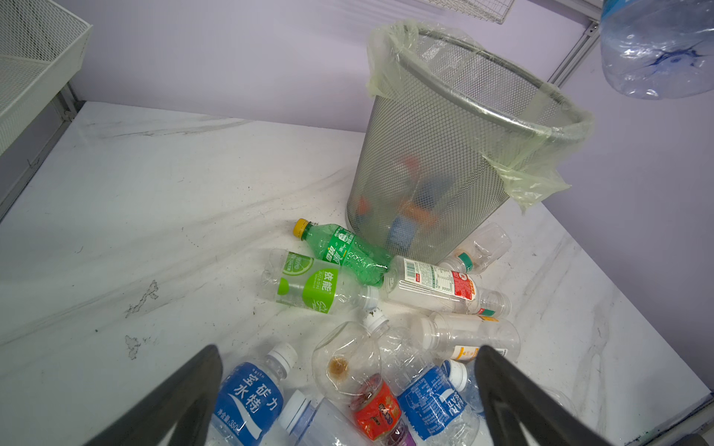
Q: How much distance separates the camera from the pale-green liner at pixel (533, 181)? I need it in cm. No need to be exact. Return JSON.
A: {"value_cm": 27}
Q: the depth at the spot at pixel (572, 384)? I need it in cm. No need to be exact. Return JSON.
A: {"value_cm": 40}
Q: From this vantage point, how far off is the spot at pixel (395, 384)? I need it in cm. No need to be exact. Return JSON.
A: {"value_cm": 30}
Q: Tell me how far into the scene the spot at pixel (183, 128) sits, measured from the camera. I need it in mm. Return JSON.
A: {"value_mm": 523}
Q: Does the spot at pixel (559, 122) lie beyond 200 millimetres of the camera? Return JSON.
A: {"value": true}
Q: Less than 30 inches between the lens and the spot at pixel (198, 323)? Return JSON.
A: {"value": true}
